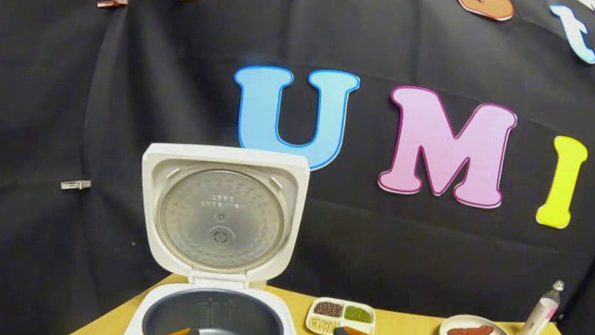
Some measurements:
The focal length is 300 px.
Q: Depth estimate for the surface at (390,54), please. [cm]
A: approximately 65.1 centimeters
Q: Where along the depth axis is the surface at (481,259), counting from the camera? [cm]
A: approximately 63.3 centimeters
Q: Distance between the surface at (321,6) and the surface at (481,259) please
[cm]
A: approximately 84.8 centimeters
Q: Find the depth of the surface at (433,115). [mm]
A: approximately 658 millimeters
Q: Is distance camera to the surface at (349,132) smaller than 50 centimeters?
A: no
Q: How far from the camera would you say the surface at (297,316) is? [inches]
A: approximately 22.4 inches
